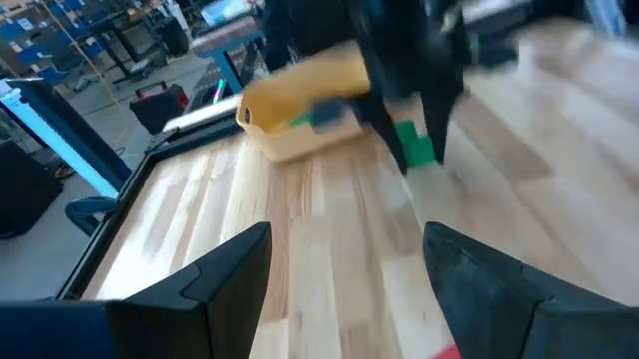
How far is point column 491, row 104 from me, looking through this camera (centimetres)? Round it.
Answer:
39 centimetres
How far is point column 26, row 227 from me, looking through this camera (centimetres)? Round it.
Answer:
259 centimetres
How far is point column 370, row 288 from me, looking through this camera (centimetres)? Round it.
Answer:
27 centimetres
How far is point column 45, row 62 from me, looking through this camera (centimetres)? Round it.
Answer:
401 centimetres
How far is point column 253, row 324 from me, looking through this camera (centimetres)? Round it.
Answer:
9 centimetres
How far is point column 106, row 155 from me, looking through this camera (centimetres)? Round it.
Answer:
183 centimetres
